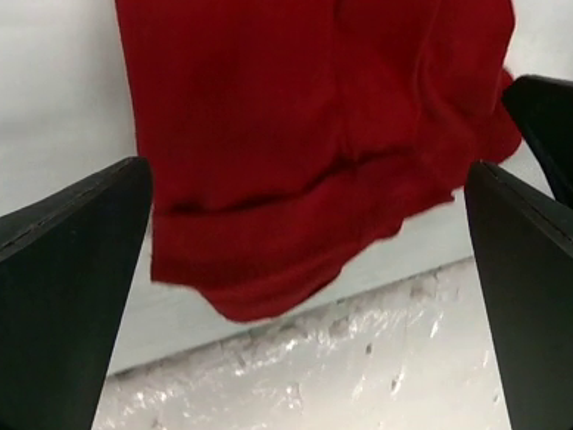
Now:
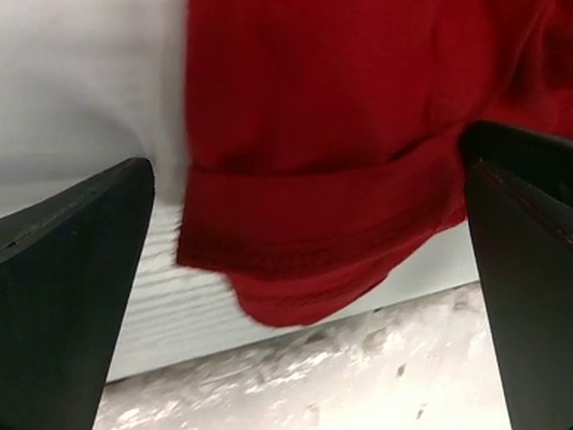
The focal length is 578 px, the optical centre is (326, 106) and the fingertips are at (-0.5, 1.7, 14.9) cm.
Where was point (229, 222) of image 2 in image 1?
[190, 248]
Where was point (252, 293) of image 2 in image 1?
[221, 298]
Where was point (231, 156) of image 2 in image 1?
[183, 203]
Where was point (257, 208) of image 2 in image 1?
[210, 236]
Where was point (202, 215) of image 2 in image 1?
[168, 246]
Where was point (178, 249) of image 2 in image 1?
[154, 271]
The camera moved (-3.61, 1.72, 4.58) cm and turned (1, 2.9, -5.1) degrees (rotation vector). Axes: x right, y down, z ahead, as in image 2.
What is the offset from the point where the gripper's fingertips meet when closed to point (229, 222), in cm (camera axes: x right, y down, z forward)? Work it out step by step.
In image 1: (190, 248)
Lens distortion: small
Corrected for the turn = (190, 248) rotated by (-1, -2.9, 5.1) degrees = (145, 247)
Shift in x = 145 - 229 = -84 px
Pixels from centre = 145 - 326 = -181 px
Depth = (focal length * move right - pixels from centre * move ahead) / shift = (578 * (-3.61) - (-181) * 4.58) / (-84) = (-2086.58 - (-828.98)) / (-84) = -1257.6 / (-84) = 15.0 cm
Right of the camera = (x - centre x) * depth / focal length = (229 - 326) * 15.0 / 578 = -2.5 cm
Down from the camera = (y - centre y) * depth / focal length = (222 - 106) * 15.0 / 578 = 3.0 cm
Offset = (right, down, depth) - fingertips = (-2.5, 3.0, 15.0) - (-0.5, 1.7, 14.9) = (-2.0, 1.3, 0.1) cm
If I closed now, would that point be between the fingertips? yes
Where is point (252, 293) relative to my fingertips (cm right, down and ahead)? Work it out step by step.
In image 1: (221, 298)
Lens distortion: small
Corrected for the turn = (221, 298) rotated by (-1, -2.9, 5.1) degrees = (172, 300)
Shift in x = 172 - 252 = -80 px
Pixels from centre = 172 - 326 = -154 px
Depth = (focal length * move right - pixels from centre * move ahead) / shift = (578 * (-3.61) - (-154) * 4.58) / (-80) = (-2086.58 - (-705.32)) / (-80) = -1381.26 / (-80) = 17.3 cm
Right of the camera = (x - centre x) * depth / focal length = (252 - 326) * 17.3 / 578 = -2.2 cm
Down from the camera = (y - centre y) * depth / focal length = (293 - 106) * 17.3 / 578 = 5.6 cm
Offset = (right, down, depth) - fingertips = (-2.2, 5.6, 17.3) - (-0.5, 1.7, 14.9) = (-1.7, 3.9, 2.4) cm
If I closed now, would that point be between the fingertips? no
